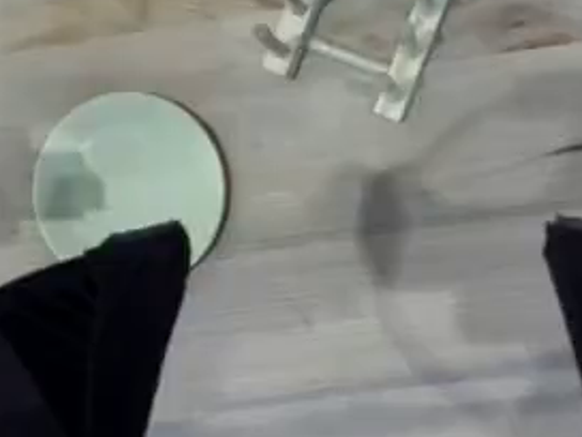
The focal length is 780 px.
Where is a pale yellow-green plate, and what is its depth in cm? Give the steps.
Position in the image: (131, 163)
Endpoints: (35, 172), (226, 181)
Apparent span = √((226 - 35)² + (181 - 172)²) = 191 px
True span ≈ 11.5 cm
Distance = focal length × true span / apparent span = 780 × 11.5 / 191 = 47.0 cm
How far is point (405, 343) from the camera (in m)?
0.44
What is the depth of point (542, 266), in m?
0.44
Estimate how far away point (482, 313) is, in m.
0.44
